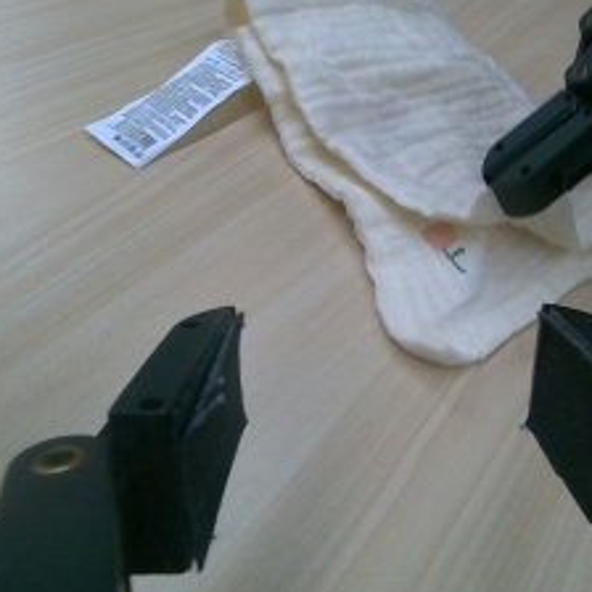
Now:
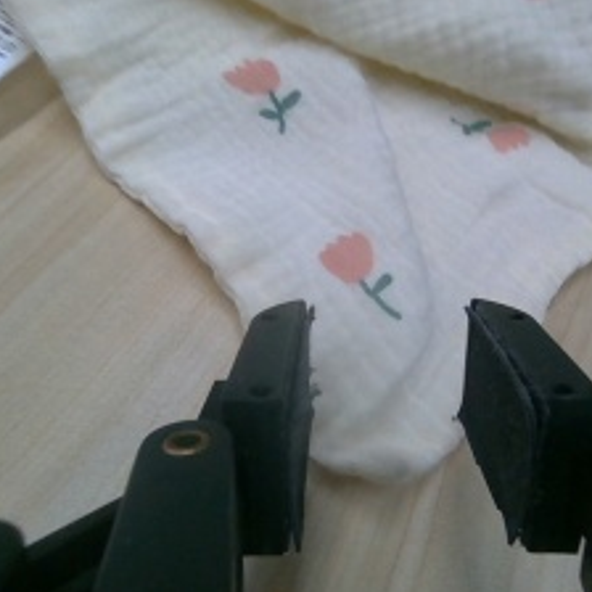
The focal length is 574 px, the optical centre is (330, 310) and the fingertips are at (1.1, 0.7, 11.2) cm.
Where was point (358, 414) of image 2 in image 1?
[426, 321]
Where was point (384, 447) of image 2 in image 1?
[439, 339]
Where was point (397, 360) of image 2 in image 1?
[457, 296]
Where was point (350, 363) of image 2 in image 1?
[428, 293]
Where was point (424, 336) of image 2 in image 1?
[478, 288]
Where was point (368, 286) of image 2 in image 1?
[448, 253]
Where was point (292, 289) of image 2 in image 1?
[401, 246]
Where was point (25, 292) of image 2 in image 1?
[235, 217]
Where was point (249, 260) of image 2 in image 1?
[380, 222]
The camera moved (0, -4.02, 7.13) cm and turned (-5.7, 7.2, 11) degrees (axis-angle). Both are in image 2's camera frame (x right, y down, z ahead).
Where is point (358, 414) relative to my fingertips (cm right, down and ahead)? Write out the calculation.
In image 1: (426, 321)
Lens distortion: small
Without the rotation = (426, 321) rotated by (5.7, -7.2, -11) degrees = (349, 253)
Disparity in y = 253 - 414 = -161 px
Pixels from centre = 253 - 310 = -57 px
Depth = (focal length * move down - pixels from centre * move ahead) / disparity = (574 * (-4.02) - (-57) * 7.13) / (-161) = (-2307.48 - (-406.41)) / (-161) = -1901.07 / (-161) = 11.8 cm
Right of the camera = (x - centre x) * depth / focal length = (358 - 330) * 11.8 / 574 = 0.6 cm
Down from the camera = (y - centre y) * depth / focal length = (414 - 310) * 11.8 / 574 = 2.1 cm
Offset = (right, down, depth) - fingertips = (0.6, 2.1, 11.8) - (1.1, 0.7, 11.2) = (-0.5, 1.4, 0.6) cm
Would the fingertips close on that exact spot? maybe
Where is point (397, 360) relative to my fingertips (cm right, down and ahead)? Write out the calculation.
In image 1: (457, 296)
Lens distortion: small
Without the rotation = (457, 296) rotated by (5.7, -7.2, -11) degrees = (374, 223)
Disparity in y = 223 - 360 = -137 px
Pixels from centre = 223 - 310 = -87 px
Depth = (focal length * move down - pixels from centre * move ahead) / disparity = (574 * (-4.02) - (-87) * 7.13) / (-137) = (-2307.48 - (-620.31)) / (-137) = -1687.17 / (-137) = 12.3 cm
Right of the camera = (x - centre x) * depth / focal length = (397 - 330) * 12.3 / 574 = 1.4 cm
Down from the camera = (y - centre y) * depth / focal length = (360 - 310) * 12.3 / 574 = 1.1 cm
Offset = (right, down, depth) - fingertips = (1.4, 1.1, 12.3) - (1.1, 0.7, 11.2) = (0.3, 0.4, 1.1) cm
Would the fingertips close on that exact spot? maybe
